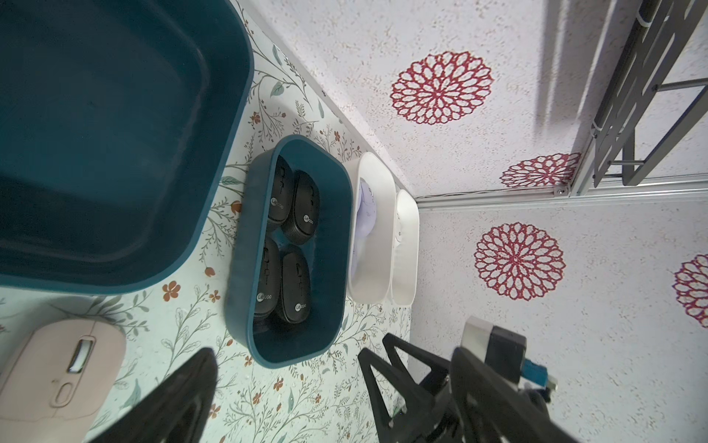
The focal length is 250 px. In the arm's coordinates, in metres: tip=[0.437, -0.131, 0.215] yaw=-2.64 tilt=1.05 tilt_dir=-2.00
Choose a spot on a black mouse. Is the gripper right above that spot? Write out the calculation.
Black mouse: pixel (301, 223)
Spot straight below the gripper: (143, 292)
Gap right in the image ≈ 0.170 m
Gap up in the image ≈ 0.063 m
Image right, in the arm's axes = (cos(yaw), sin(yaw)) = (cos(-2.64), sin(-2.64)) = (-0.877, -0.481)
Image up, in the arm's axes = (-sin(yaw), cos(yaw)) = (0.481, -0.877)
Move = gap right × image right + gap up × image up = 0.170 × (-0.877, -0.481) + 0.063 × (0.481, -0.877) = (-0.119, -0.137) m
Goal = tip + move = (0.437, -0.131) + (-0.119, -0.137) = (0.318, -0.268) m
Distance to move = √((-0.119)² + (-0.137)²) = 0.181 m
Lined up (within 0.02 m)? 0.181 ≥ 0.02, so no
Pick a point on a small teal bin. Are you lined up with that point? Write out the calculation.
Small teal bin: pixel (278, 346)
Spot straight below the gripper: (143, 292)
Gap right in the image ≈ 0.133 m
Gap up in the image ≈ -0.081 m
Image right, in the arm's axes = (cos(yaw), sin(yaw)) = (cos(-2.64), sin(-2.64)) = (-0.877, -0.481)
Image up, in the arm's axes = (-sin(yaw), cos(yaw)) = (0.481, -0.877)
Move = gap right × image right + gap up × image up = 0.133 × (-0.877, -0.481) + (-0.081) × (0.481, -0.877) = (-0.156, 0.007) m
Goal = tip + move = (0.437, -0.131) + (-0.156, 0.007) = (0.281, -0.124) m
Distance to move = √((-0.156)² + 0.007²) = 0.156 m
Lined up (within 0.02 m)? 0.156 ≥ 0.02, so no
